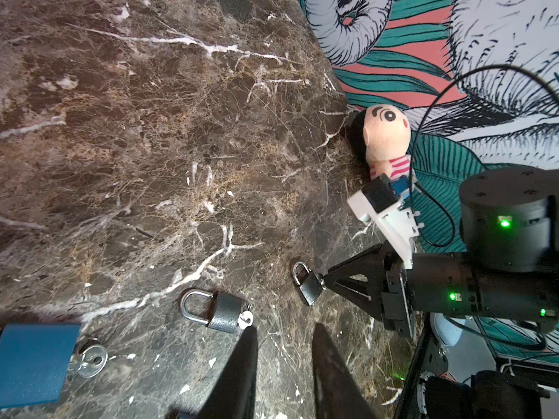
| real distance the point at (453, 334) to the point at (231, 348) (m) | 0.431 |
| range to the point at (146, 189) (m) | 0.232 |
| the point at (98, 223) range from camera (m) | 0.204 |
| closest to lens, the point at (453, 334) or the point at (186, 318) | point at (186, 318) |
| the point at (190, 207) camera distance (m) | 0.253 |
